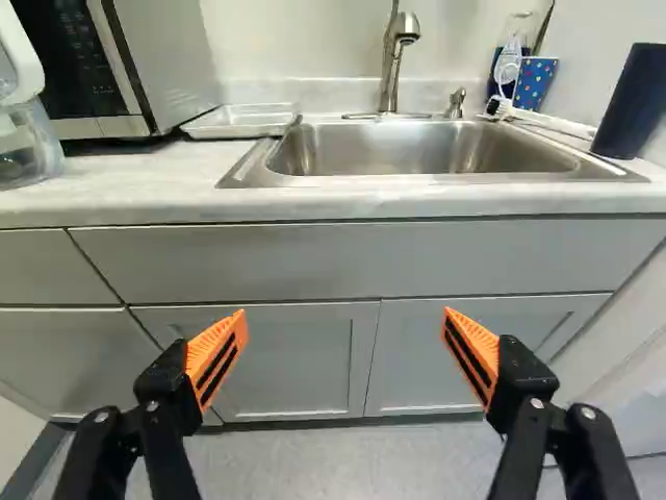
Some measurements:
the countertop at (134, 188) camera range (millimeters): 345
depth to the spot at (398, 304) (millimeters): 450
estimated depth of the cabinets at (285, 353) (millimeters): 534
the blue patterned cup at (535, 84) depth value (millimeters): 618
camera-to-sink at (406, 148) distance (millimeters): 721
